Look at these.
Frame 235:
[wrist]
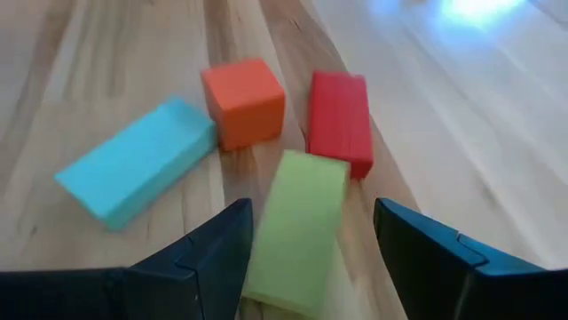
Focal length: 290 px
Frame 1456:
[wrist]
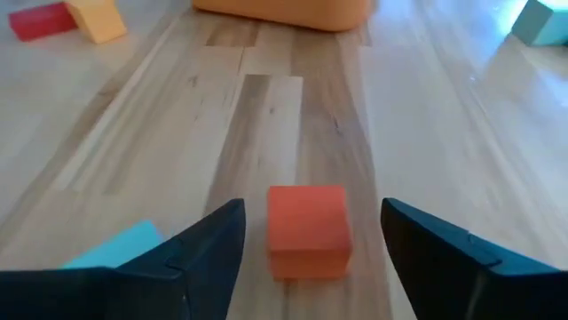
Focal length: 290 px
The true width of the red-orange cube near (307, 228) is 3 cm.
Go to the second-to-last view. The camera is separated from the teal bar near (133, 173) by 11 cm.
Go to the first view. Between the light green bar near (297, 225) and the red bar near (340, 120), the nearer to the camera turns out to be the light green bar.
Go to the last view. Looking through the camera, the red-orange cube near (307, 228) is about 11 cm away.
